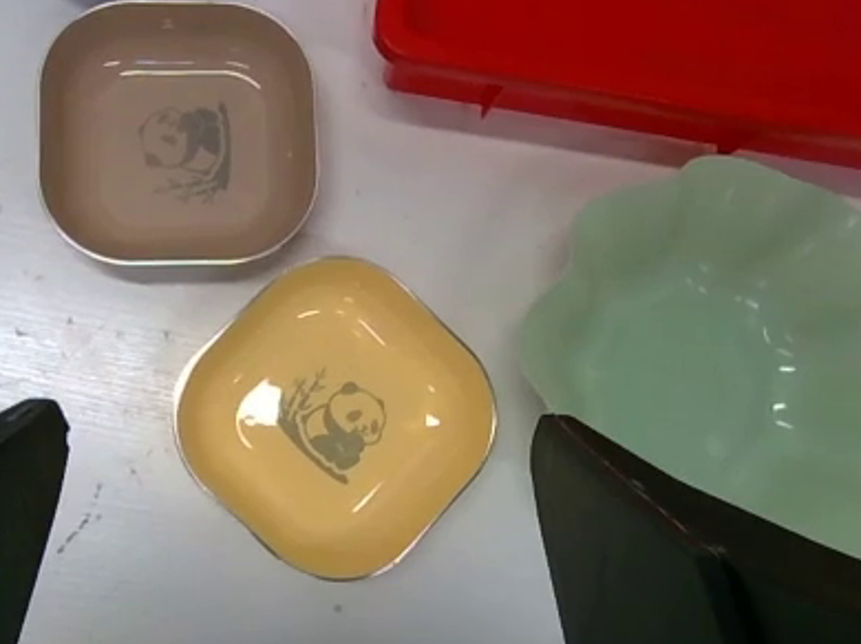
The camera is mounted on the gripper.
You're trying to reach the green dish near (734,325). Move left or right?
Right.
How far forward, along the gripper's axis, is the green dish near (734,325) from the tips of the jaws?
Roughly 23.9 cm.
